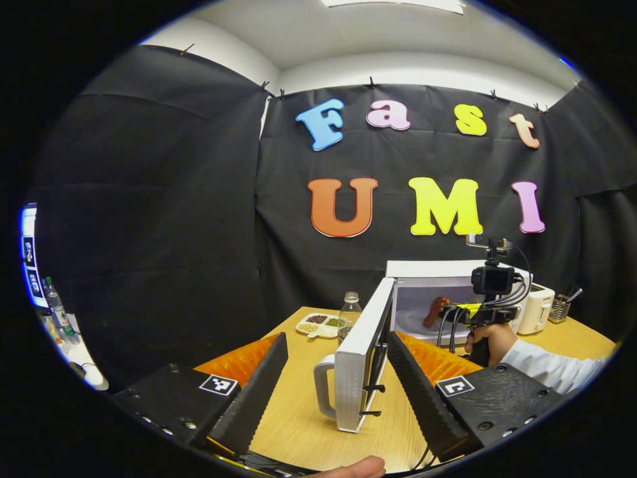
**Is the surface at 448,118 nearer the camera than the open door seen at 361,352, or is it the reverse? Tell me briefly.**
It looks like the open door seen at 361,352 is nearer.

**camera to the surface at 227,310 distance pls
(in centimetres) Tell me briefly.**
Roughly 81.1 cm.

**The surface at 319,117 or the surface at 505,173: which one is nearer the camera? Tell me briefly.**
Should be the surface at 505,173.

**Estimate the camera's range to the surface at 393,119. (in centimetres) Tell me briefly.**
Roughly 86.4 cm.

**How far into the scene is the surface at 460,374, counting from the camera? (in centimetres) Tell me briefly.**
The surface at 460,374 sits about 6.5 cm away.

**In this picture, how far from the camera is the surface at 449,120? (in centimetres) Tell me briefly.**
Estimated at 77.0 cm.

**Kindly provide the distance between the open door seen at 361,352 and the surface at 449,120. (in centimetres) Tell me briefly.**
That's roughly 118.5 cm.

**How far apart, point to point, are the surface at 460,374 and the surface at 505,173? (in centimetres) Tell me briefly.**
Close to 112.0 cm.

